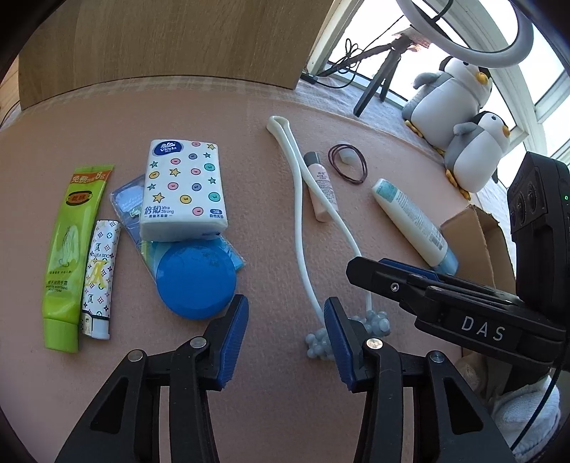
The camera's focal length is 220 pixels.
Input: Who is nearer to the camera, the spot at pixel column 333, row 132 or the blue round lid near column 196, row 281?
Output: the blue round lid near column 196, row 281
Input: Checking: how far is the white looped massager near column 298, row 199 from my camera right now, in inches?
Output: 7.2 in
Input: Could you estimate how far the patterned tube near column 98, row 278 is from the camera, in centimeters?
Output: 10.4 cm
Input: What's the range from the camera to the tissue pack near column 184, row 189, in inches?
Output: 4.8 in
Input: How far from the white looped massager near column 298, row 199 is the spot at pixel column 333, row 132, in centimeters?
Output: 14.7 cm
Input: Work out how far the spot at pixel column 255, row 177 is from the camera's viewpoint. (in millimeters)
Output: 189 mm
